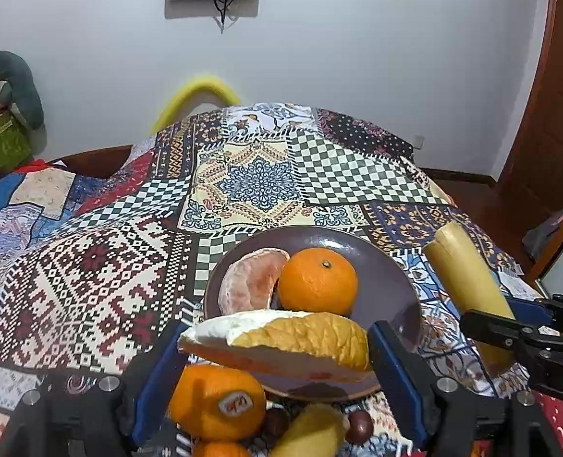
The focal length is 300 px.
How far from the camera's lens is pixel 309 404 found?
0.561 ft

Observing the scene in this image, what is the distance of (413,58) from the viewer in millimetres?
1293

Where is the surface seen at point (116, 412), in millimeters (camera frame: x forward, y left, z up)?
(58, 44, -48)

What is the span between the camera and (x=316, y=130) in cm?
58.2

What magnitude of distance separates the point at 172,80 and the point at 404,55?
1.180m

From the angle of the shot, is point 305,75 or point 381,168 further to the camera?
point 305,75

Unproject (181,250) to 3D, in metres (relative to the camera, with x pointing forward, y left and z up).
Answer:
(0.303, 0.107, -0.023)

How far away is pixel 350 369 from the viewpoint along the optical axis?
0.346 feet

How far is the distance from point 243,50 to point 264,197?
1.085 m

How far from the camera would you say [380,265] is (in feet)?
0.948

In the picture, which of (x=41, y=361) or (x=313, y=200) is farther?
(x=313, y=200)

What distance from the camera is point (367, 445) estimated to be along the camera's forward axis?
0.156m

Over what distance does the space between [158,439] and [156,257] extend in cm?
17.6

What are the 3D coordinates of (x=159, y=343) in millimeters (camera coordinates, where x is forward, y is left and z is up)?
(90, 42, -39)

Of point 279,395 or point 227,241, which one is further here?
point 227,241

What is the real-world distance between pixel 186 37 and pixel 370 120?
3.429 feet

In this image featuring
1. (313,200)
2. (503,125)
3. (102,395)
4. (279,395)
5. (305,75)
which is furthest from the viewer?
(503,125)

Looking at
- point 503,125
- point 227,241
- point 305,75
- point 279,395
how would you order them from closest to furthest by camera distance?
point 279,395, point 227,241, point 305,75, point 503,125

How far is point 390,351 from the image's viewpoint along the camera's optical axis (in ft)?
0.292

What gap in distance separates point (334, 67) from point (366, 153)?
0.963m

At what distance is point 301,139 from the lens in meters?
0.518

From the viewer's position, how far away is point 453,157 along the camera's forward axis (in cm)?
177.6

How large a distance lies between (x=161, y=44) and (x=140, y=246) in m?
1.219
